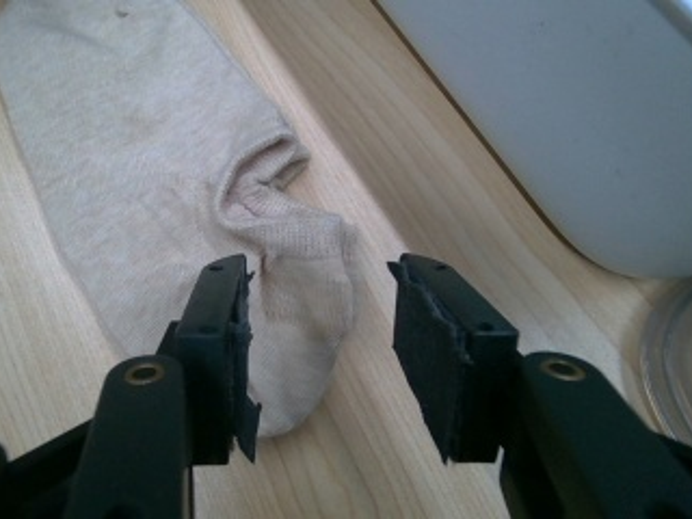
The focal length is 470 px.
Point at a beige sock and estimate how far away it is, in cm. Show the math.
Location: (163, 152)
Opposite edges: (66, 265), (290, 130)
Apparent span = sqrt((290 - 66)**2 + (265 - 130)**2) = 262 px
Physical span ~ 8.8 cm
Distance = focal length * physical span / apparent span = 470 * 8.8 / 262 = 15.8 cm
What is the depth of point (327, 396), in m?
0.142
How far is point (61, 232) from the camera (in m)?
0.159
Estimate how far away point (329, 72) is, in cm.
17.6
